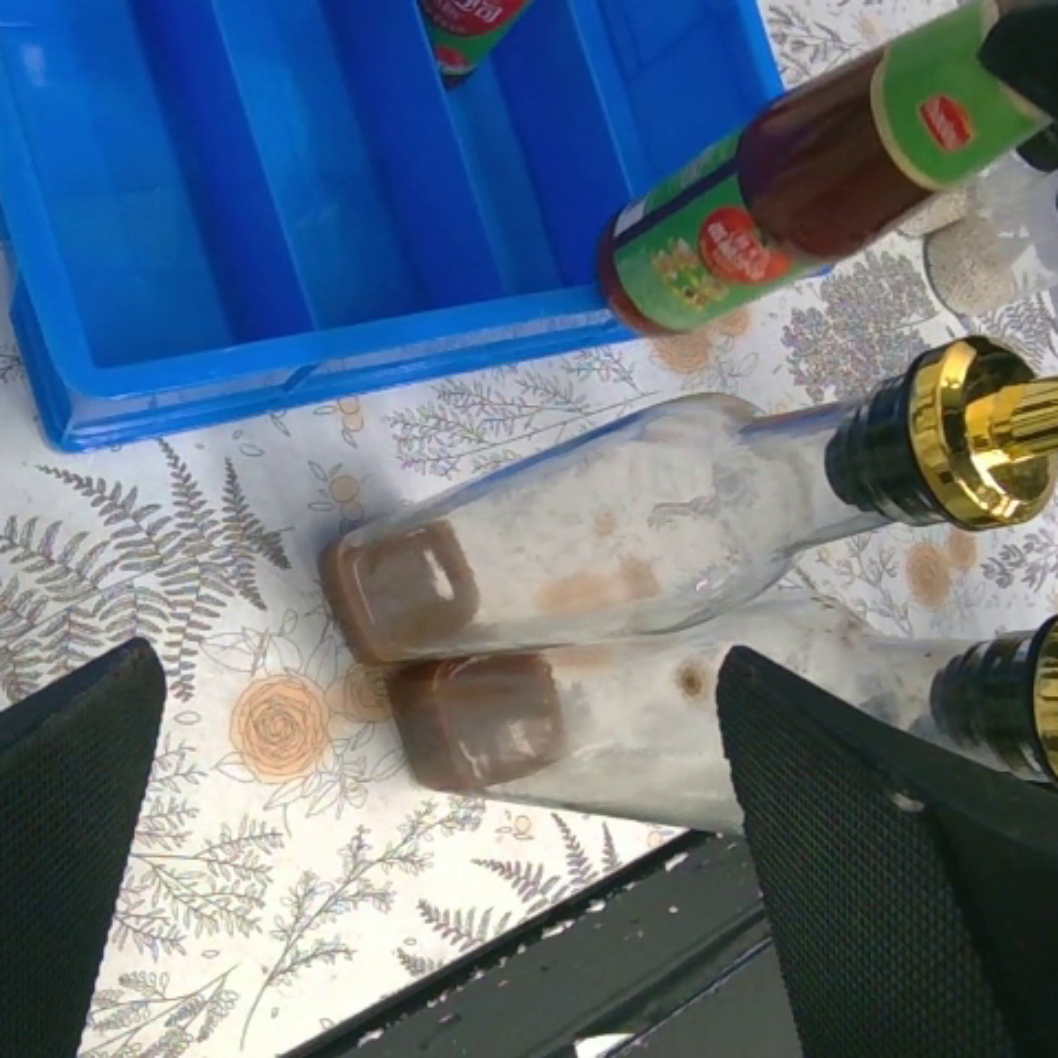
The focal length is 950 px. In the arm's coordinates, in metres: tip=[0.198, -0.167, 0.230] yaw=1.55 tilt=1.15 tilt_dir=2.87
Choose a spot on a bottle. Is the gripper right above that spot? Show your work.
Bottle: at (635, 530)
Going straight down, the gripper lands at: (156, 704)
Gap right in the image ≈ 0.077 m
Gap up in the image ≈ 0.038 m
Image right, in the arm's axes = (cos(yaw), sin(yaw)) = (cos(1.55), sin(1.55)) = (0.021, 1.000)
Image up, in the arm's axes = (-sin(yaw), cos(yaw)) = (-1.000, 0.021)
Move = gap right × image right + gap up × image up = 0.077 × (0.021, 1.000) + 0.038 × (-1.000, 0.021) = (-0.036, 0.078) m
Target = tip + move = (0.198, -0.167) + (-0.036, 0.078) = (0.162, -0.089) m
Distance to move = √((-0.036)² + 0.078²) = 0.086 m
Lined up (within 0.02 m)? 0.086 ≥ 0.02, so no
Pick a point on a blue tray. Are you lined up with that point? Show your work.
Blue tray: at (247, 258)
Going straight down, the gripper lands at: (156, 704)
Gap right in the image ≈ 0.017 m
Gap up in the image ≈ 0.164 m
Image right, in the arm's axes = (cos(yaw), sin(yaw)) = (cos(1.55), sin(1.55)) = (0.021, 1.000)
Image up, in the arm's axes = (-sin(yaw), cos(yaw)) = (-1.000, 0.021)
Move = gap right × image right + gap up × image up = 0.017 × (0.021, 1.000) + 0.164 × (-1.000, 0.021) = (-0.164, 0.020) m
Target = tip + move = (0.198, -0.167) + (-0.164, 0.020) = (0.034, -0.147) m
Distance to move = √((-0.164)² + 0.020²) = 0.165 m
Lined up (within 0.02 m)? 0.165 ≥ 0.02, so no
